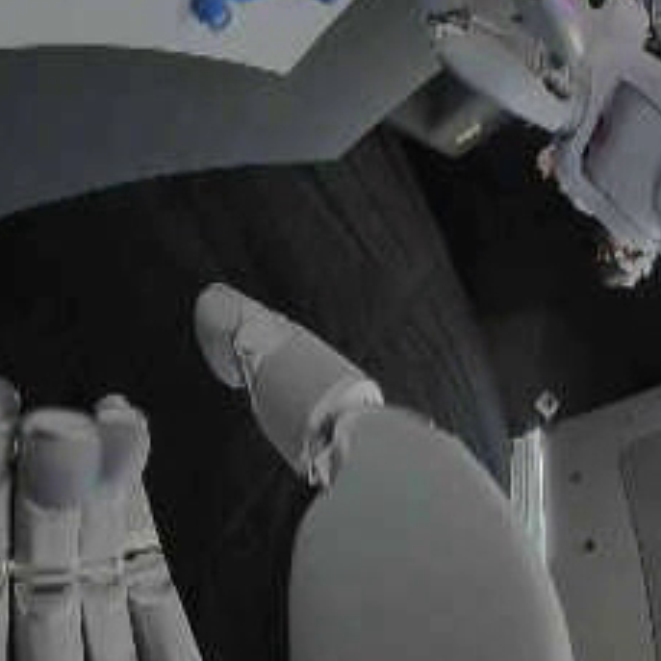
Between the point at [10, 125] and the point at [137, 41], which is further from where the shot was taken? The point at [137, 41].
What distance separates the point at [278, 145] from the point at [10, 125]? 43.3 cm.
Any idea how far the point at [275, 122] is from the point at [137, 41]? 30.0 cm.
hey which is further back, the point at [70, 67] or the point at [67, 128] The point at [67, 128].
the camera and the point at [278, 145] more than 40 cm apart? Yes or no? Yes.
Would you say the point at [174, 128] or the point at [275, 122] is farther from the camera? The point at [275, 122].
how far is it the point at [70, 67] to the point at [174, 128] 15.7 cm.
